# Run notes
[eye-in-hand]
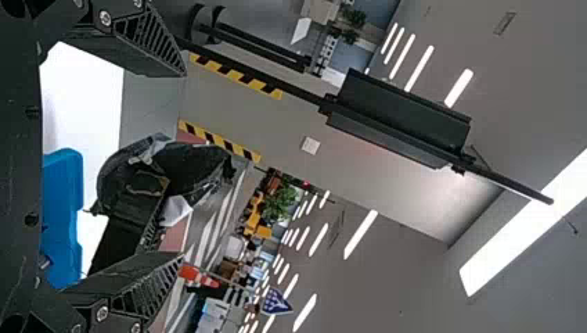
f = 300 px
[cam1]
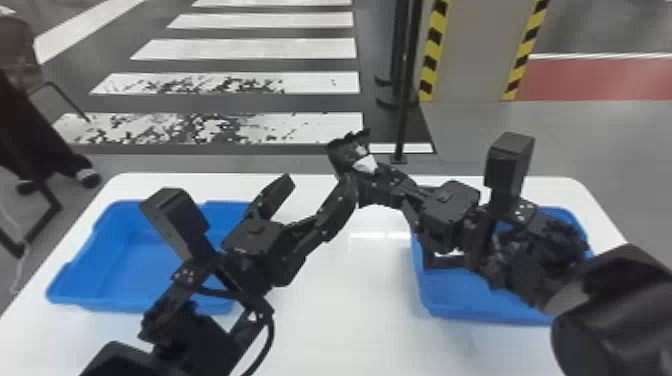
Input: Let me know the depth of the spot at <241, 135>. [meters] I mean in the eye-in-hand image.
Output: 2.45 m
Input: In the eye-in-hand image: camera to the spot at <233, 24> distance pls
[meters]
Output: 2.81 m
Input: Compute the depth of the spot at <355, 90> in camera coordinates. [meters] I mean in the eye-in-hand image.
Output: 1.54 m
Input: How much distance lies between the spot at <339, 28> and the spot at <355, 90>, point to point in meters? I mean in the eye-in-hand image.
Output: 10.34 m
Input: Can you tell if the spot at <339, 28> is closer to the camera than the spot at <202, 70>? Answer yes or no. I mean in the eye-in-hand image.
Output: no
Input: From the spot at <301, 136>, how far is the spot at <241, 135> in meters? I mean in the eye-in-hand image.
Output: 0.49 m
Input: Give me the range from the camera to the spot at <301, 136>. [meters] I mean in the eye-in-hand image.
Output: 2.36 m
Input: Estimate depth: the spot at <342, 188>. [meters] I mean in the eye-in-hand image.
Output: 2.49 m
